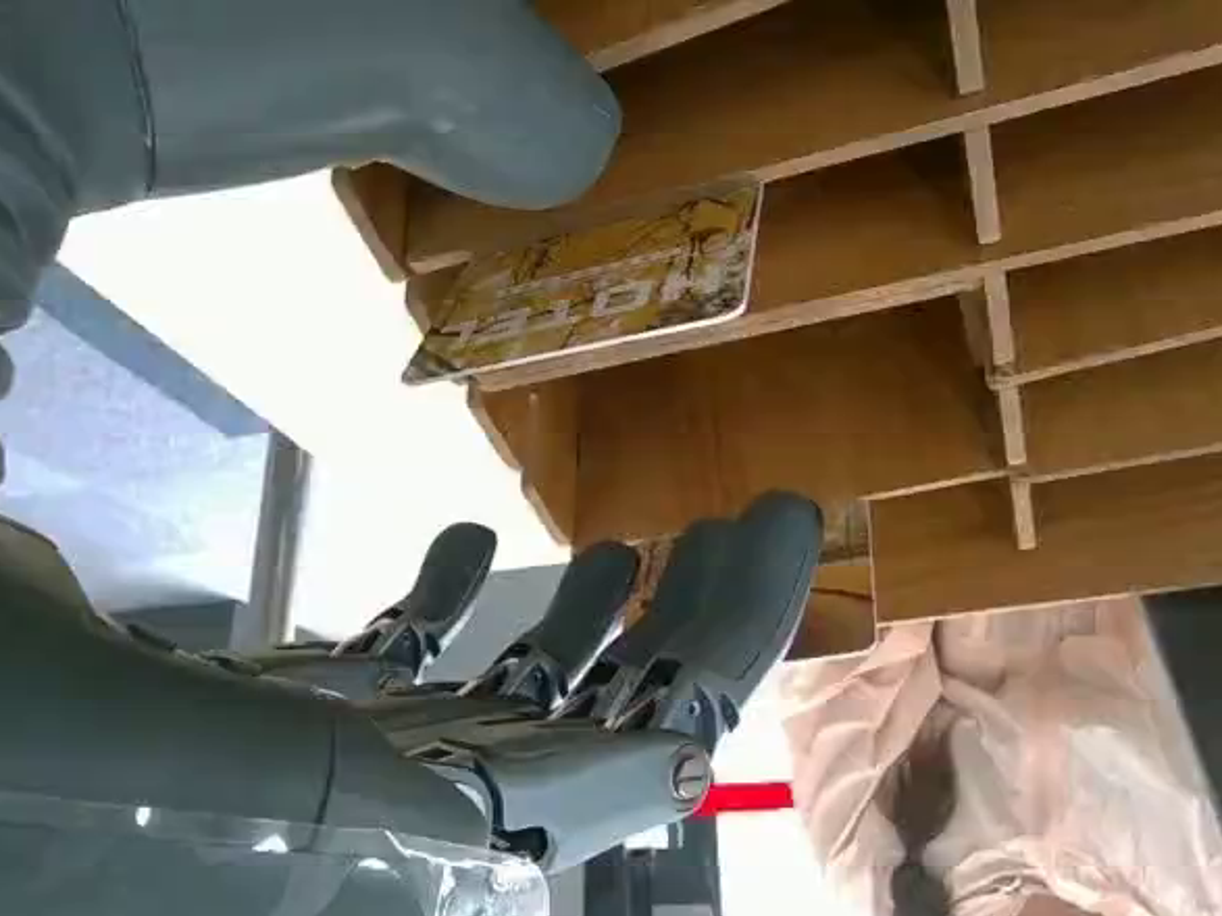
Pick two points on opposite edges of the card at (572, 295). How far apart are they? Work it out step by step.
Physical size ≈ 5.6 cm
Endpoints: (423, 339), (756, 241)
Size in the image = √((756 − 423)² + (339 − 241)²) = 347 px
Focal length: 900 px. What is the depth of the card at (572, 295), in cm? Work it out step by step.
Depth = focal length × physical size / size in the image = 900 × 5.6 / 347 = 14.5 cm
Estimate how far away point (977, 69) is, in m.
0.135
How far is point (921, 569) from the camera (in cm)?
21.6
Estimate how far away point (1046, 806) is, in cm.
70.2
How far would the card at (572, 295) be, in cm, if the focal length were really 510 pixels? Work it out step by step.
Depth = focal length × physical size / size in the image = 510 × 5.6 / 347 = 8.2 cm
